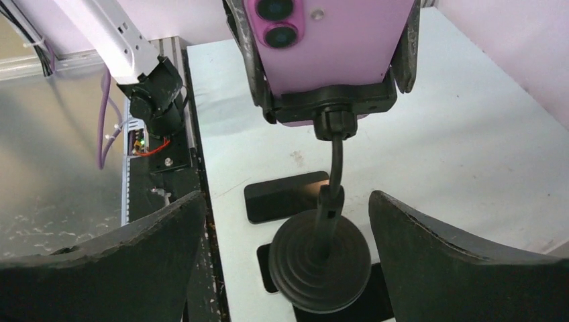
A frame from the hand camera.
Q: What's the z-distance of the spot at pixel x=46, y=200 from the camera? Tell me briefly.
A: The spot at pixel x=46, y=200 sits about 48cm away.
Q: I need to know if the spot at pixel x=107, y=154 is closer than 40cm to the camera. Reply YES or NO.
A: NO
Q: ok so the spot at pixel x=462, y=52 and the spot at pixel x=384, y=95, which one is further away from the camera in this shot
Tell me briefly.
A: The spot at pixel x=462, y=52, it's more distant.
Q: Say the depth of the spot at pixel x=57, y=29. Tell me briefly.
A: Its depth is about 64cm.
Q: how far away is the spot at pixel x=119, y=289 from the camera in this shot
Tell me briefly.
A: I'd estimate 7cm.
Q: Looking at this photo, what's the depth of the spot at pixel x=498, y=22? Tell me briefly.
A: I'd estimate 67cm.
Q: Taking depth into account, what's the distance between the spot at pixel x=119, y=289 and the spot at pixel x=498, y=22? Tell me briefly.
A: Roughly 88cm in a straight line.
